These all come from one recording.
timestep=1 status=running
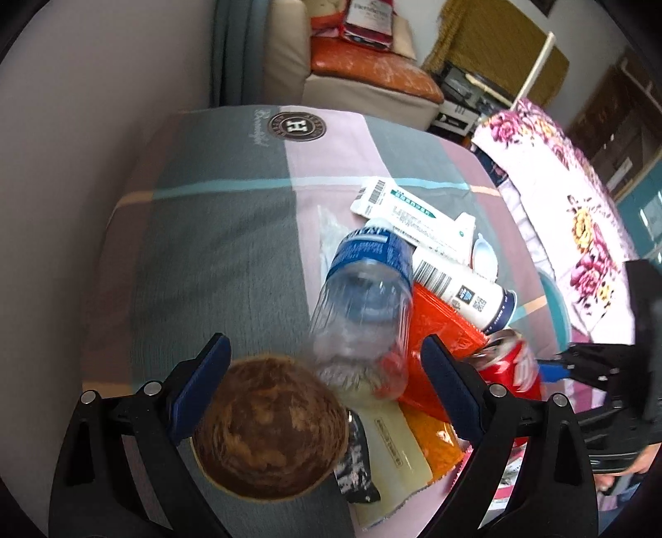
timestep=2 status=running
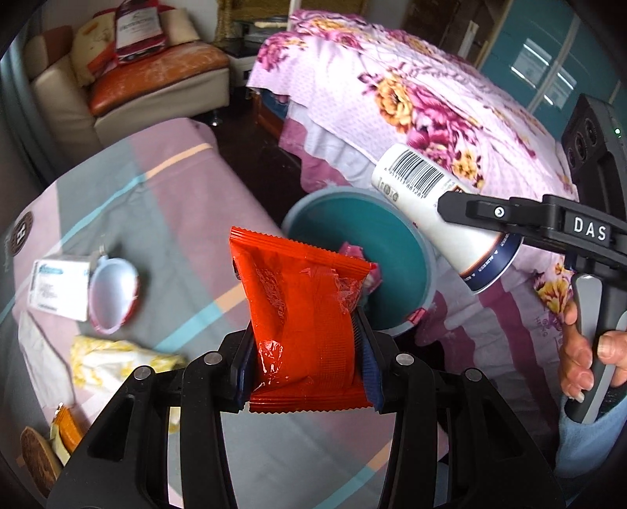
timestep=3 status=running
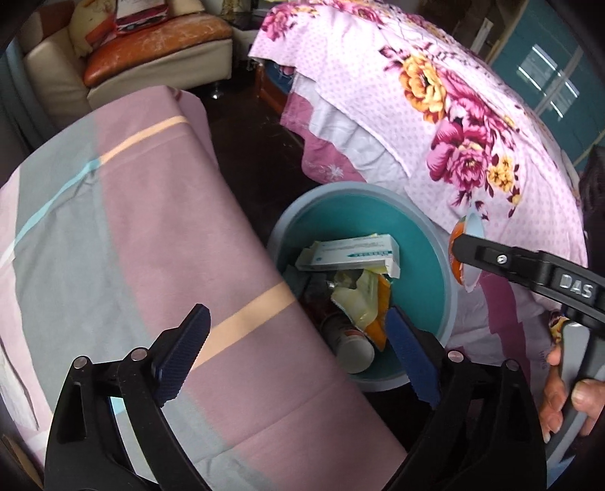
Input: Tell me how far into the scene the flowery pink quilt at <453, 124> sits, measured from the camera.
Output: It's about 23.3 cm away.
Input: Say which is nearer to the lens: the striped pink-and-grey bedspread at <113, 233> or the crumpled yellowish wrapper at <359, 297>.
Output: Closer: the striped pink-and-grey bedspread
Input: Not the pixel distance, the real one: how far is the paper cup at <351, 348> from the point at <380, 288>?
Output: They're about 10.9 cm apart.
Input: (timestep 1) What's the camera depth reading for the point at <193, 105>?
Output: Approximately 61.2 cm.
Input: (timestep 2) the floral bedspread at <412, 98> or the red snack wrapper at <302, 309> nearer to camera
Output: The red snack wrapper sits closer.
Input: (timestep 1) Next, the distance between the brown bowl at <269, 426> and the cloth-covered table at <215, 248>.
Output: Best guess: 15.7 cm.
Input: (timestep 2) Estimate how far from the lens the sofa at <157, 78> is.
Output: The sofa at <157, 78> sits about 62.7 cm away.
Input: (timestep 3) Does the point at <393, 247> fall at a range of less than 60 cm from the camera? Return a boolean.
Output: True
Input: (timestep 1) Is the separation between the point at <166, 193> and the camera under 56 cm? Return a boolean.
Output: True
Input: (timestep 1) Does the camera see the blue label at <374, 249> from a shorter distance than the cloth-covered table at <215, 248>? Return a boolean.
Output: True
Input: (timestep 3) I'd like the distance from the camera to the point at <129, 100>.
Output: I'd say 20.5 cm.
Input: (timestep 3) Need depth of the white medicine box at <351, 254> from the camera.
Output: It's 29.8 cm away.
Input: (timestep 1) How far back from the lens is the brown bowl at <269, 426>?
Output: It's about 16.0 cm away.
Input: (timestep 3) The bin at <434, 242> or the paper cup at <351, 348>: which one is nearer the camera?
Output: Going with the paper cup.
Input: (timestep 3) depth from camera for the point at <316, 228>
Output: Around 31.1 cm.
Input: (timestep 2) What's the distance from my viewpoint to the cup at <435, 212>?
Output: 13.5 cm.
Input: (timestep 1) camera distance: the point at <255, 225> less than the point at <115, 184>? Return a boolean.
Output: True
